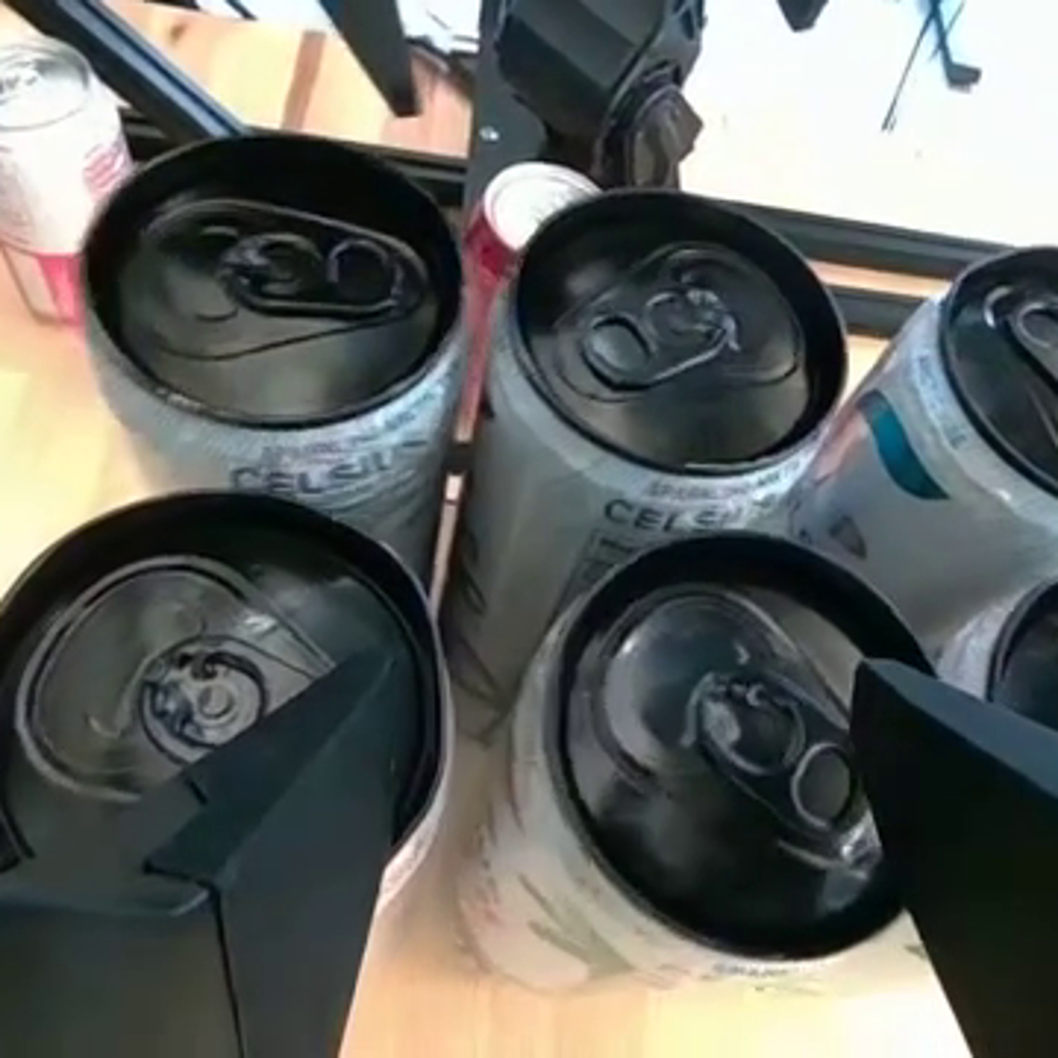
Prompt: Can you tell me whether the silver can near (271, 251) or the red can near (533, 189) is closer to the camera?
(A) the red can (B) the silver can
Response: (B)

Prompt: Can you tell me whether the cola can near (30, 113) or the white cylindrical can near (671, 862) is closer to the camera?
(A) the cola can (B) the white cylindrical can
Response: (B)

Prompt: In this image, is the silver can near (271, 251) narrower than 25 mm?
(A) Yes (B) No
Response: (B)

